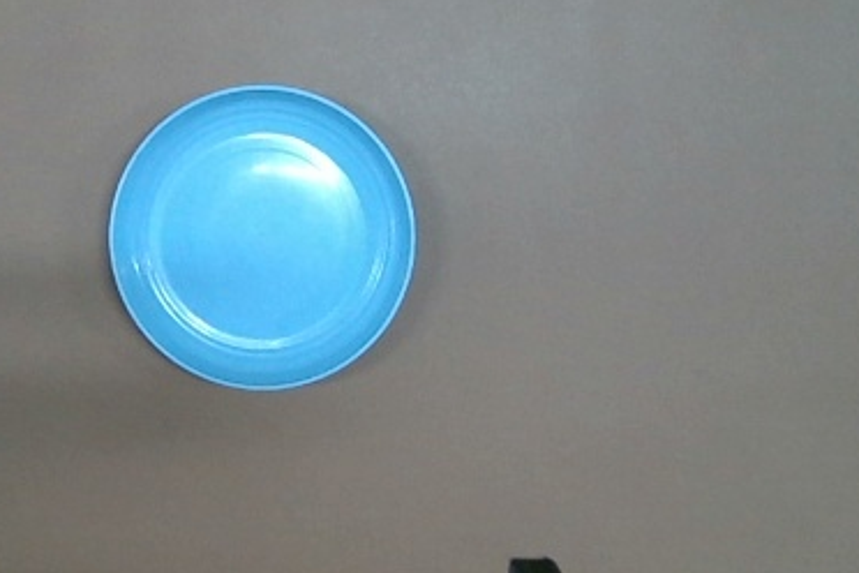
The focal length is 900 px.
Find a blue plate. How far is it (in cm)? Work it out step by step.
Location: (264, 220)
Opposite edges: (109, 237), (414, 237)
Apparent size = 414 - 109 = 305 px
True size: about 19.7 cm
Depth = focal length * true size / apparent size = 900 * 19.7 / 305 = 58.1 cm
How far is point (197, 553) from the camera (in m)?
0.622
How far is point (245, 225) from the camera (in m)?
0.593
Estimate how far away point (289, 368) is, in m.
0.593
